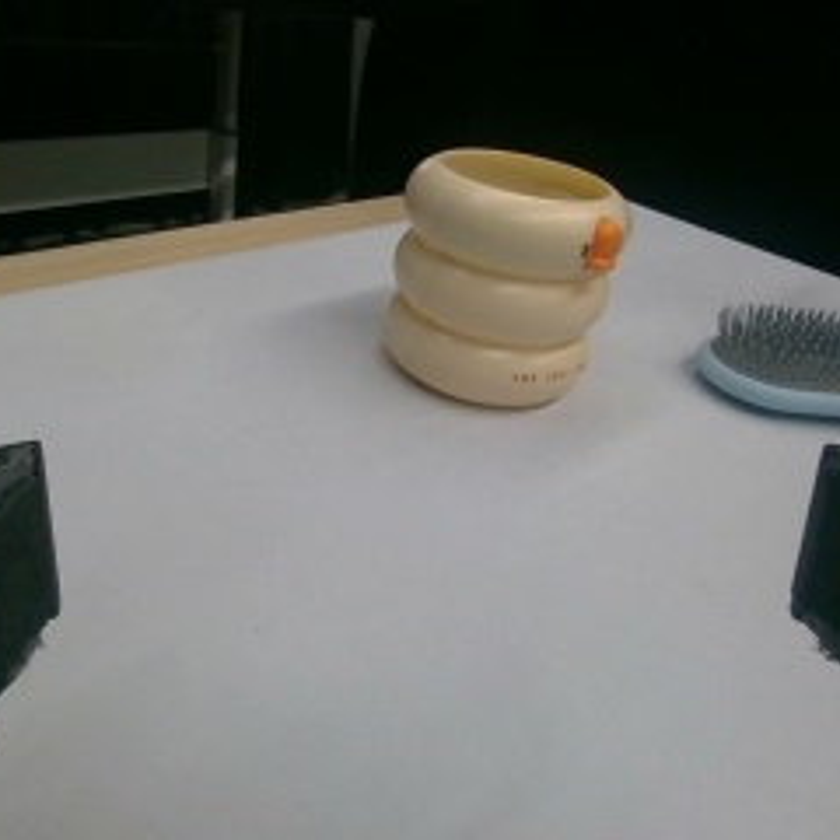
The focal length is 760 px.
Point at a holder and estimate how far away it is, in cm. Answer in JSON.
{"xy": [498, 267], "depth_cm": 31.9}
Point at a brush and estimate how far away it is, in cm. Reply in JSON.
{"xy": [817, 362], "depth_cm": 40.9}
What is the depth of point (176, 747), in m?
0.195
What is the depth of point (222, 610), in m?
0.236
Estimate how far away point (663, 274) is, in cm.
56.5
